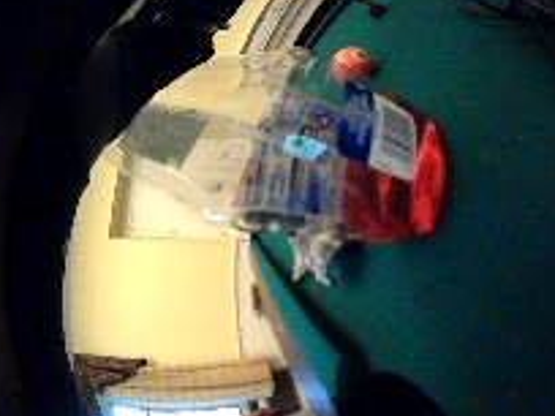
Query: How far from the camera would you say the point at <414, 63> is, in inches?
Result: about 7.2 inches
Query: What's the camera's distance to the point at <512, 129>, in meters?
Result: about 0.074 meters
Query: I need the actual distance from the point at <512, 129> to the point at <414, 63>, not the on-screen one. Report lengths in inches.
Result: about 6.1 inches
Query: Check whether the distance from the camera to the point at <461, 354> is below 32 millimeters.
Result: no
